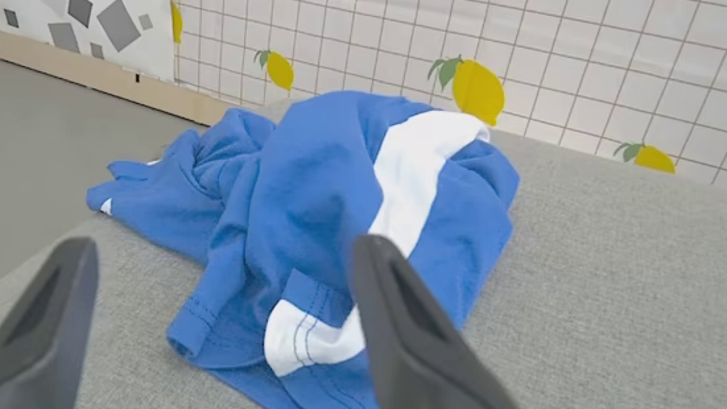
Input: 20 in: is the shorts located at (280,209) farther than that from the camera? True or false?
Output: False.
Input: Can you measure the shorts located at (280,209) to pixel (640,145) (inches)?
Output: Approximately 32.7 in.
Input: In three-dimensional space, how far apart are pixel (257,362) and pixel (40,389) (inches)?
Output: Approximately 8.4 in.
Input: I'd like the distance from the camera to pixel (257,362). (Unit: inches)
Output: Approximately 11.1 in.
